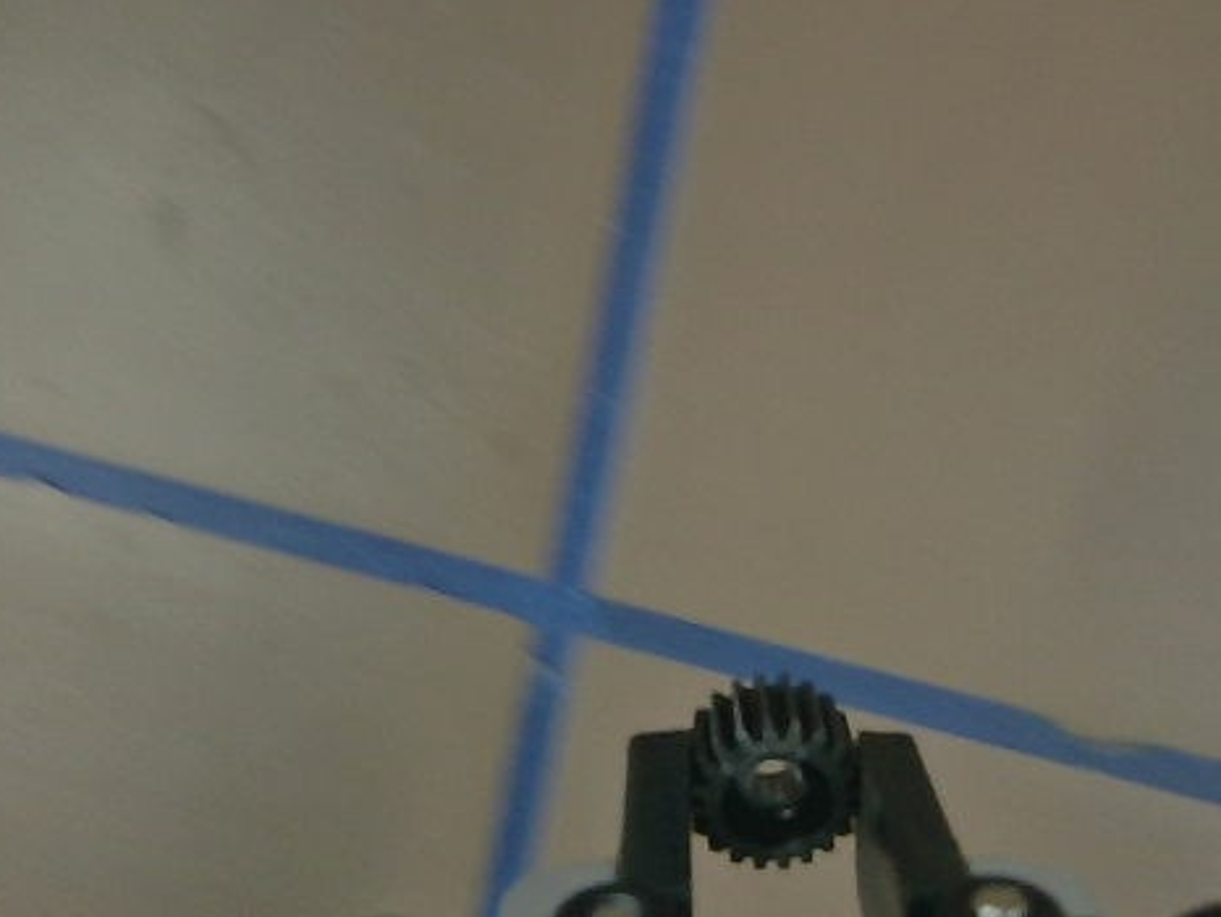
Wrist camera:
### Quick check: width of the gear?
Roughly 1.9 cm

